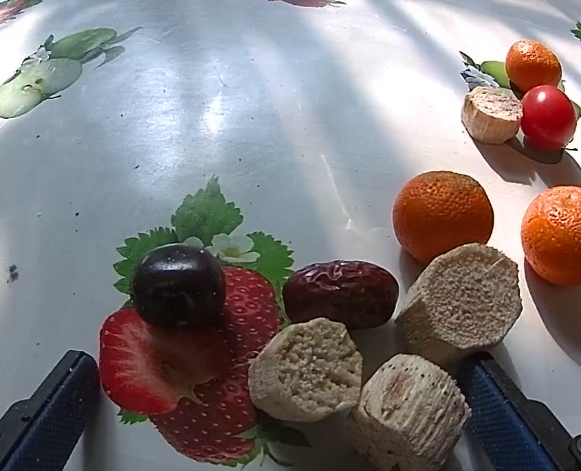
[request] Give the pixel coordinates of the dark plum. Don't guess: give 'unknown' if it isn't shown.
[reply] 179,284
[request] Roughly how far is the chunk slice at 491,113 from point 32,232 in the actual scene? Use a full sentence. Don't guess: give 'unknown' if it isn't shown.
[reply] The actual distance between the chunk slice at 491,113 and point 32,232 is close to 18.9 cm.
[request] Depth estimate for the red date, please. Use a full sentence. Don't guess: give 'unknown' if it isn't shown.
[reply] Looking through the camera, the red date is about 10.6 cm away.
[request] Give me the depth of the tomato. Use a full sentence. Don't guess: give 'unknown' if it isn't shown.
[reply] By my estimate, the tomato is 15.4 cm from the camera.
